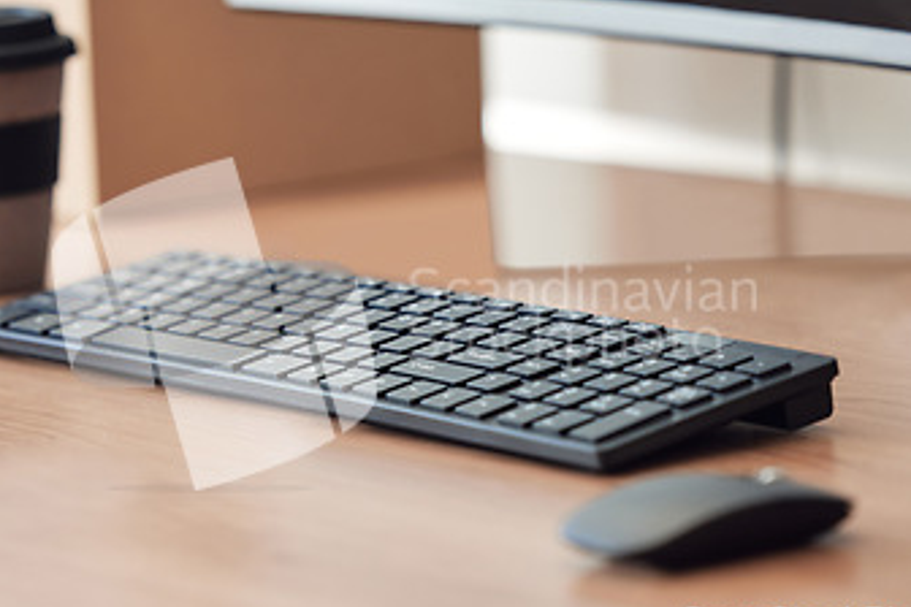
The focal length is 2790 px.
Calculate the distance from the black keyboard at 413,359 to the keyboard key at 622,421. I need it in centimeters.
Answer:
It's about 10.6 centimeters.
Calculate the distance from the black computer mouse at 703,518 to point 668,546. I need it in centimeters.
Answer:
It's about 1.4 centimeters.
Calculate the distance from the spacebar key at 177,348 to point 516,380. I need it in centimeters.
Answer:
It's about 14.7 centimeters.
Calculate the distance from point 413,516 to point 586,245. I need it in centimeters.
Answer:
It's about 35.1 centimeters.
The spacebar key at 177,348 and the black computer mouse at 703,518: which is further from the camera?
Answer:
It would be the spacebar key.
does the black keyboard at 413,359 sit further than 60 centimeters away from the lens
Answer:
yes
